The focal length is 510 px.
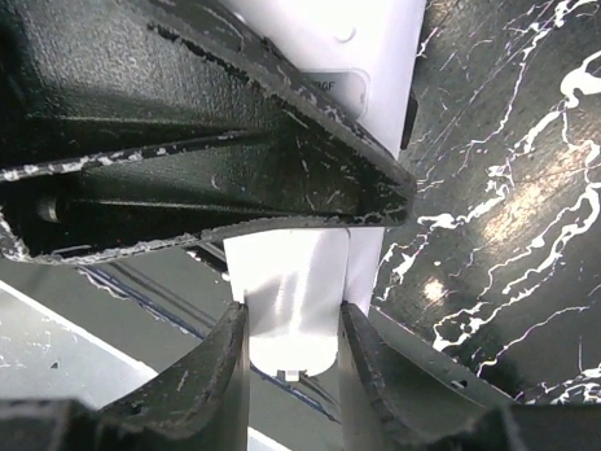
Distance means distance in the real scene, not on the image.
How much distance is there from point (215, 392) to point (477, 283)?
0.27 metres

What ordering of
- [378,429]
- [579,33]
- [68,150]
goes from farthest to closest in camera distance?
[579,33]
[68,150]
[378,429]

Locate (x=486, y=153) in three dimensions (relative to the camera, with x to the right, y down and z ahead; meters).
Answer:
(0.103, -0.040, 0.281)

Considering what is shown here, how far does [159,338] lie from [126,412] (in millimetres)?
331

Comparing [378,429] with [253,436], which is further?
[253,436]

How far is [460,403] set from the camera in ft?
0.25

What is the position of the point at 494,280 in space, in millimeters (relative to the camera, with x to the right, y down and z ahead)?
(122, 35, 317)

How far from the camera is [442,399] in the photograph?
0.08 meters

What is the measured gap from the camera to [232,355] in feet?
0.33

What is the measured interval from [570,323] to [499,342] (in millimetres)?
46

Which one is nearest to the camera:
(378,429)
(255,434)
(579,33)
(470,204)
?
(378,429)

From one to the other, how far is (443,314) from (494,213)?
79 mm

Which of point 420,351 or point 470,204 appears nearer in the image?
point 470,204

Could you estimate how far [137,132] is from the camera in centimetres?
9.2

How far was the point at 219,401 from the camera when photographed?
0.254 feet

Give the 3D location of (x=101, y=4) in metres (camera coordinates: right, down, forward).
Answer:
(-0.030, -0.033, 0.077)

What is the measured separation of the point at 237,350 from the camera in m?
0.10

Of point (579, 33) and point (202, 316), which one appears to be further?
point (202, 316)

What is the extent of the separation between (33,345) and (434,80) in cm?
37.1

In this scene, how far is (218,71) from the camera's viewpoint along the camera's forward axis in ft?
0.28

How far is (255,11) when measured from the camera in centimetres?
8.6

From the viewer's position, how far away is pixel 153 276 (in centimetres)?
36.2
